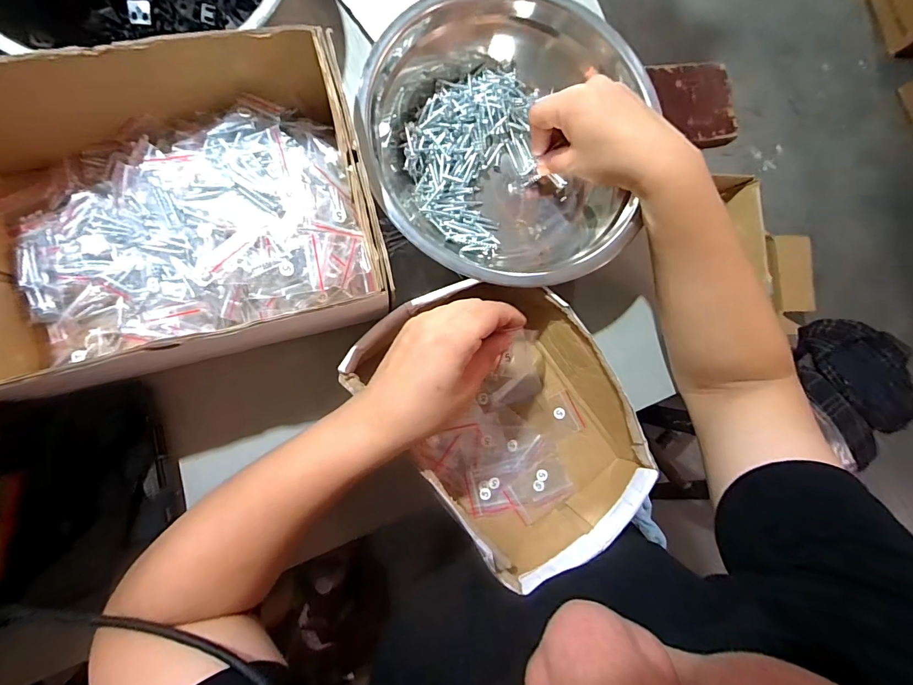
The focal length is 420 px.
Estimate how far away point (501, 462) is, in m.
0.321
